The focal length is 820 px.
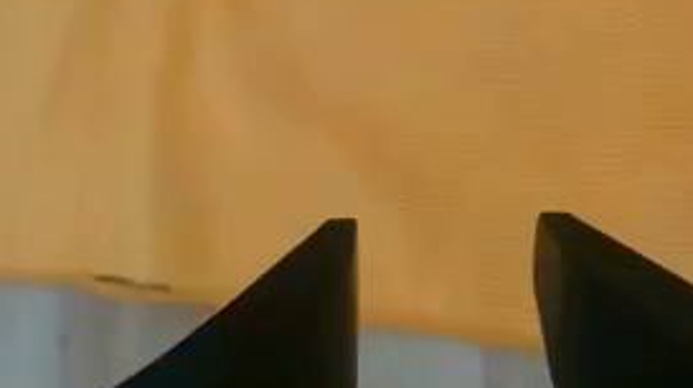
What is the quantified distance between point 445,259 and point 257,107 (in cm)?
8.0

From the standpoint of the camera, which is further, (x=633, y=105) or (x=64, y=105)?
(x=64, y=105)

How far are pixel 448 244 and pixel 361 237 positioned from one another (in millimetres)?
27

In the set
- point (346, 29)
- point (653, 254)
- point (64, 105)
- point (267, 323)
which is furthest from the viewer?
point (64, 105)

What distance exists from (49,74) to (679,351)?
11.59 inches

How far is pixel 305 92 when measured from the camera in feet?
0.813

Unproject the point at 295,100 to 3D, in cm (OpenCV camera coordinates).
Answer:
(-1.5, -2.9, 25.0)

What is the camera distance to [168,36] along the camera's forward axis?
283 mm

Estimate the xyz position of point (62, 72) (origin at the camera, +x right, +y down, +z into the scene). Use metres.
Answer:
(-0.109, -0.047, 0.314)

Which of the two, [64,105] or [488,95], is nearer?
[488,95]

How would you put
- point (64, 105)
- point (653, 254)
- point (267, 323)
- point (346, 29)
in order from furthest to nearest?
point (64, 105), point (346, 29), point (653, 254), point (267, 323)

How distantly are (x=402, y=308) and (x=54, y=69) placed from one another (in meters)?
0.176

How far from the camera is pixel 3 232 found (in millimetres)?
326

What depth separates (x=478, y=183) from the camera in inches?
8.47

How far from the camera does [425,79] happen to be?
0.740 ft

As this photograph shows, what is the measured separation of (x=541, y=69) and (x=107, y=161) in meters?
0.163

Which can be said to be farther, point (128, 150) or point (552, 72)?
point (128, 150)

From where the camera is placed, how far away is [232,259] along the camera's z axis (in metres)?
0.260

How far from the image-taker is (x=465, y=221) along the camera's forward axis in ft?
0.710

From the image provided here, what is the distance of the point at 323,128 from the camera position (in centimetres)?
24.3

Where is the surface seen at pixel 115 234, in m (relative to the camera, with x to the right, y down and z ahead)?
(-0.080, 0.013, 0.290)

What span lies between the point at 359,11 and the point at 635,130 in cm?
8.8

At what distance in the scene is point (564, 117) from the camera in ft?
0.667
